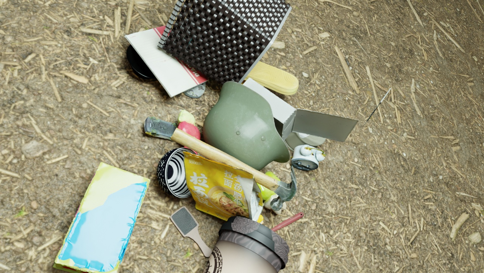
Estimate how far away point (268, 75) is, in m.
1.081
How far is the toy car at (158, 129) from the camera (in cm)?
91.3
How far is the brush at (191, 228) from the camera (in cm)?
83.6
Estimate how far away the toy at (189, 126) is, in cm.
92.1
